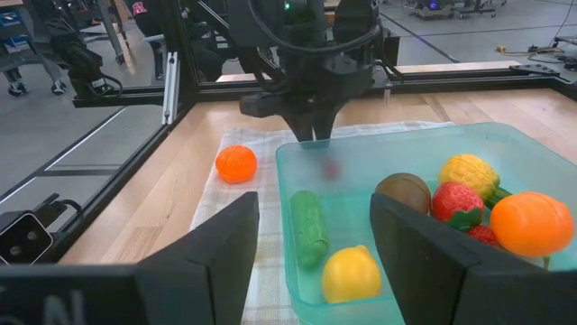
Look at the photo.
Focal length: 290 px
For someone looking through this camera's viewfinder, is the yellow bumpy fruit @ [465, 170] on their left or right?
right
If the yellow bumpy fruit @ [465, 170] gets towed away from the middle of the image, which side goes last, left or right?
left
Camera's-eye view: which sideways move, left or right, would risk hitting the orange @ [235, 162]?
left
